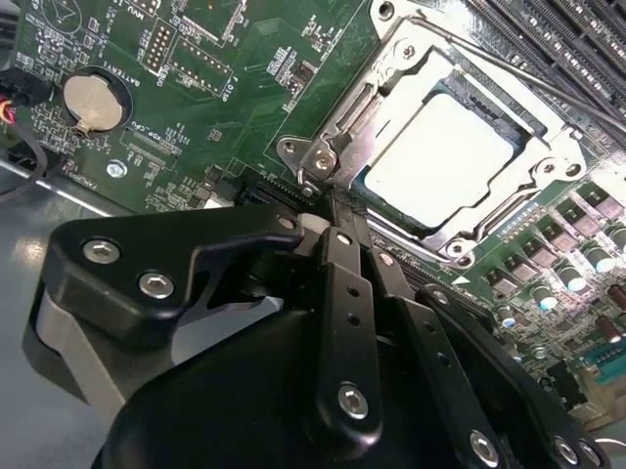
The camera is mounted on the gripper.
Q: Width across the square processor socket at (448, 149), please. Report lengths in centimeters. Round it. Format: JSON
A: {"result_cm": 4}
